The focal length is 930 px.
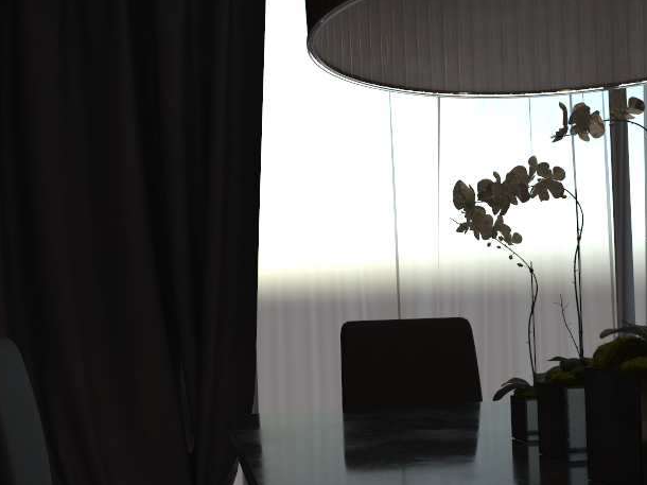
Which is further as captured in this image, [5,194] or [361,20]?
[5,194]

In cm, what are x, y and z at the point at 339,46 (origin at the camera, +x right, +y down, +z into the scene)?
(3, -31, 152)

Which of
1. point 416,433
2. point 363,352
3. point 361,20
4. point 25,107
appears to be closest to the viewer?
point 361,20

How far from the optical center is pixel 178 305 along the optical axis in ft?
12.5

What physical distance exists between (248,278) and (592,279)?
1.70 m

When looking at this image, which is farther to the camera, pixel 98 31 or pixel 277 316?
pixel 277 316

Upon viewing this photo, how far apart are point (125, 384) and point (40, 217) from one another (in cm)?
74

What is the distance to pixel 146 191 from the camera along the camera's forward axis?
3866 millimetres

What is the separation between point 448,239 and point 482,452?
287 centimetres

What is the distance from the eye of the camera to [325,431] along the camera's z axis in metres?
1.81

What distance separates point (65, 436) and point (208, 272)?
86 cm

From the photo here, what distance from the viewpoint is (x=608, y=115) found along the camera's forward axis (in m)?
4.56

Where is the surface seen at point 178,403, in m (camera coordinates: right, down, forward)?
(-0.60, 0.67, 3.84)

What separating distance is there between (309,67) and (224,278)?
1.05 metres

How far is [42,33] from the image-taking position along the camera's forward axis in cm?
372

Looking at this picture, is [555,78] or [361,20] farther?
[555,78]

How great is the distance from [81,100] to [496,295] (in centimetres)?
203

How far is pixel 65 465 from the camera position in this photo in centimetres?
361

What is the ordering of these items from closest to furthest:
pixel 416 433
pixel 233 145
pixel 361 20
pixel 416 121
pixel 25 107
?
pixel 361 20
pixel 416 433
pixel 25 107
pixel 233 145
pixel 416 121

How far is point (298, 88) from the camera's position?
4.14 m

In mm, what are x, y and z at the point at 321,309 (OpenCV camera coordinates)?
(-7, 300, 4161)

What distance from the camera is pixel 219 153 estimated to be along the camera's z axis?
12.6 feet

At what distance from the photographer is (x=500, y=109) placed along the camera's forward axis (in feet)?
14.4
